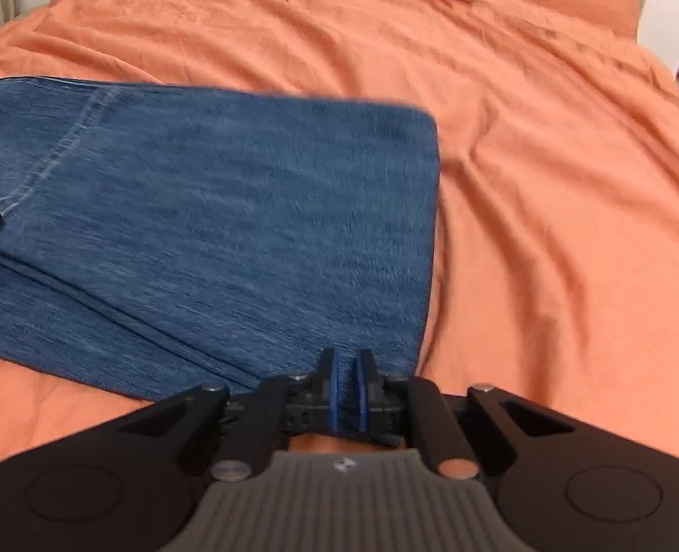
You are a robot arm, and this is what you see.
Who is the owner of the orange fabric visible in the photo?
The owner of the orange fabric cannot be determined from the photo.

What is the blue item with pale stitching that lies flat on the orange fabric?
It appears to be a folded pair of denim pants.

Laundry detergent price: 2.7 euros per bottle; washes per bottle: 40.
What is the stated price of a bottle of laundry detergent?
The stated price is 2.7 euros per bottle.

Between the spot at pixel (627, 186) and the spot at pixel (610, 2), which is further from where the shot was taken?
Depth comparison of the spot at pixel (610, 2) and the spot at pixel (627, 186): the farther is the spot at pixel (610, 2).

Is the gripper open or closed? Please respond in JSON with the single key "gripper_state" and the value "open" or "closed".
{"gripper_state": "closed"}

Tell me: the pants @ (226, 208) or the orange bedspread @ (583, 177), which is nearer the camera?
Checking the pants @ (226, 208) against the orange bedspread @ (583, 177), the one with less depth is the pants.

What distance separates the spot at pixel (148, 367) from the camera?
Looking through the camera, the spot at pixel (148, 367) is about 14.3 cm away.

